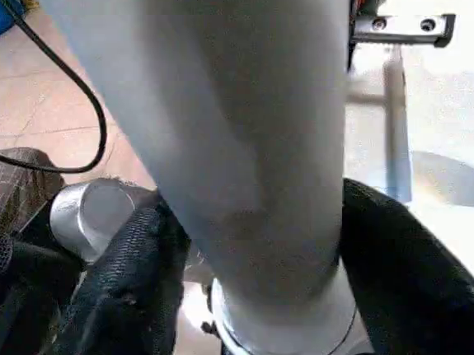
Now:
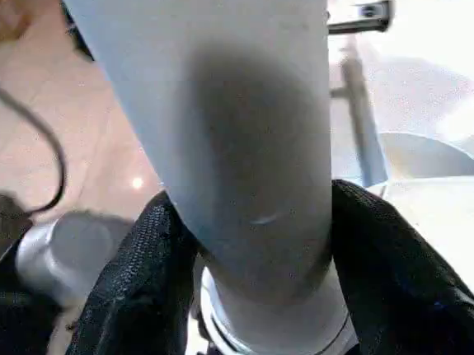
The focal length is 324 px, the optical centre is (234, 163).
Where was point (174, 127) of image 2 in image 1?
moved
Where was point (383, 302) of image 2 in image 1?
on the gripper
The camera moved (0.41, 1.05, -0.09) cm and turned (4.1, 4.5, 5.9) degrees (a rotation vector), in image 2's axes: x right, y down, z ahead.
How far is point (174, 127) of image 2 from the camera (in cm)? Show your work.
In image 1: it moved, so can't triangulate
Depth ~ 5.7 cm
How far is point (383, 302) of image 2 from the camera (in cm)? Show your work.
In image 1: it moves with the camera, so can't triangulate
Depth ~ 6.7 cm
